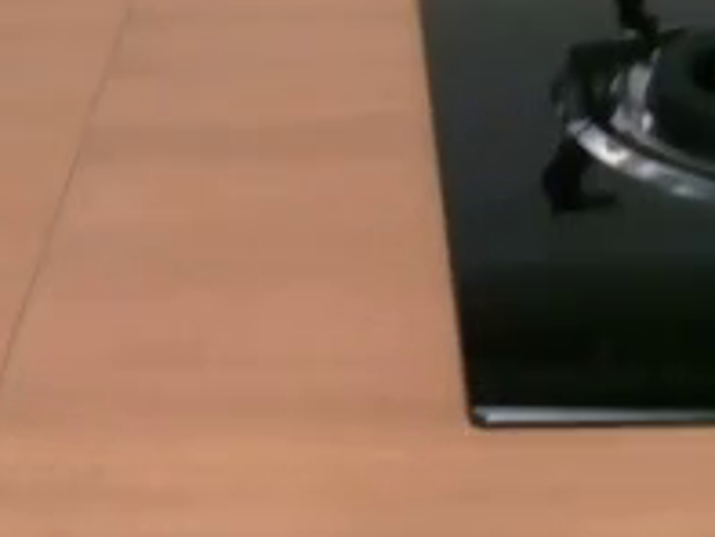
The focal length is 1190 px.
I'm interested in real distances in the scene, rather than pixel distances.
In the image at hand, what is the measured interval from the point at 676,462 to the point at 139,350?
0.22 meters

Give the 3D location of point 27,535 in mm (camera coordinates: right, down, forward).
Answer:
(-119, 96, 413)

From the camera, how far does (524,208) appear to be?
1.850 ft

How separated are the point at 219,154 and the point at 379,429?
0.693ft

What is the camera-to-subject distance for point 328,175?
591 millimetres

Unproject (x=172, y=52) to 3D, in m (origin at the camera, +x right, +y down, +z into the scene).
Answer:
(-0.110, -0.126, 0.702)

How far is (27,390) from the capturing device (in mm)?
473

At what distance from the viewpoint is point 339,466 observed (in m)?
0.44

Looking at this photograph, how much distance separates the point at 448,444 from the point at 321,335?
0.08 m

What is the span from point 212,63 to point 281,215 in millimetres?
160

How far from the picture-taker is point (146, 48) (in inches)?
27.85

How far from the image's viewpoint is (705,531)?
41.6 cm

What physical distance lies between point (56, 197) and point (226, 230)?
0.306 feet

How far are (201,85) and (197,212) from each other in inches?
4.89

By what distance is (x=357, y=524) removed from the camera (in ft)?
1.37

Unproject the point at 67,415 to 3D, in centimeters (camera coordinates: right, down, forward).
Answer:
(-11.6, 5.9, 46.1)

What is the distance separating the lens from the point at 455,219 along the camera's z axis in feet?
1.82

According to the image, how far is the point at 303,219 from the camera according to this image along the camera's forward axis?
0.56 meters
